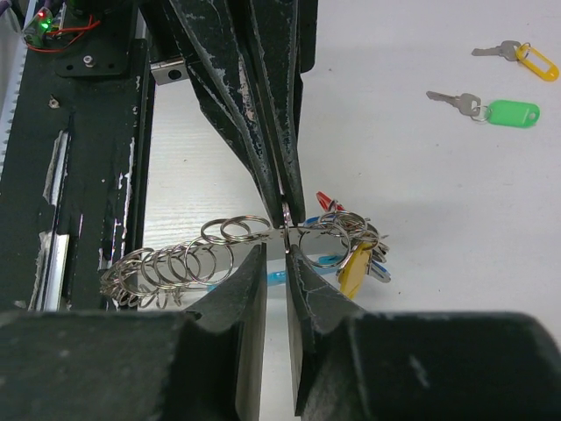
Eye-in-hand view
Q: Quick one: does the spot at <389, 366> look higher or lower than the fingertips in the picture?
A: lower
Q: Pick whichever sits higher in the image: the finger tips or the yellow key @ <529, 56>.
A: the yellow key @ <529, 56>
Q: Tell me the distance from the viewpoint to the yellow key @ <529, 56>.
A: about 347 mm
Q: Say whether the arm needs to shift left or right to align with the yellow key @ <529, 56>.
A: right
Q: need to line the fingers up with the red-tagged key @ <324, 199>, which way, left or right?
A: right
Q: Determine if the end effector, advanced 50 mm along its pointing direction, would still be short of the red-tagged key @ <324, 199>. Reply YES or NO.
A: YES
